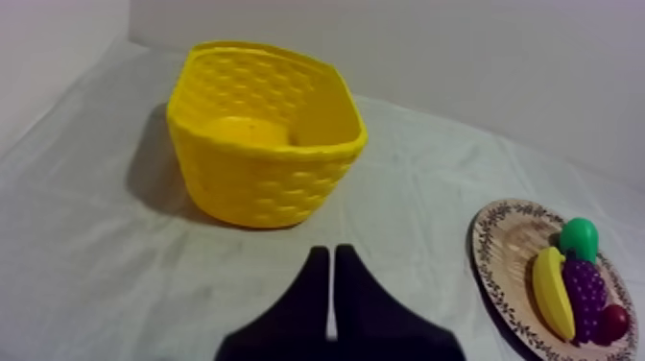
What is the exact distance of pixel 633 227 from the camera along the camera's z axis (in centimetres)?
64.4

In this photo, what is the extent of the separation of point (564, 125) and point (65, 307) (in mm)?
926

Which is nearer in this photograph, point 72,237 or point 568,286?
point 72,237

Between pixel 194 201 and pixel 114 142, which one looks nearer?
pixel 194 201

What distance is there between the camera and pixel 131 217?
1.106 ft

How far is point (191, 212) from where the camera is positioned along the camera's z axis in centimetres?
36.6

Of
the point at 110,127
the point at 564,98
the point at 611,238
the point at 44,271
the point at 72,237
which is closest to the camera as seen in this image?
the point at 44,271

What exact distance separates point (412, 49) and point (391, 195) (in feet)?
1.020

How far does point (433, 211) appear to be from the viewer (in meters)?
0.476

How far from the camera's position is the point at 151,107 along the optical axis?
490 millimetres

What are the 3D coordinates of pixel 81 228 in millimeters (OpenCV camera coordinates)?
(-236, 44, 306)

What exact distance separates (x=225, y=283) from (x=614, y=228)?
762 mm

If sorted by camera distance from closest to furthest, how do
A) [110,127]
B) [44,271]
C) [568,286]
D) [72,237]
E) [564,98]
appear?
1. [44,271]
2. [72,237]
3. [568,286]
4. [110,127]
5. [564,98]

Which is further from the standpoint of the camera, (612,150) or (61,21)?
(612,150)

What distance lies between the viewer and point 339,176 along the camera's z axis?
350mm

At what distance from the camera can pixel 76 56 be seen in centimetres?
46.6

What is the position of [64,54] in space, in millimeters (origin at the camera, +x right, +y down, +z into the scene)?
(-385, -194, 432)

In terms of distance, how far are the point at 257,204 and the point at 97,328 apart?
0.182 m

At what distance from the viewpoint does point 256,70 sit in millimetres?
478

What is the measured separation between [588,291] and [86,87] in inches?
30.18

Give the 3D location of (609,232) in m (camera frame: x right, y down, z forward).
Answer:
(0.584, 0.100, 0.582)

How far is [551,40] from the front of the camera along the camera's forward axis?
0.597 m

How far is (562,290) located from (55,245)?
556mm
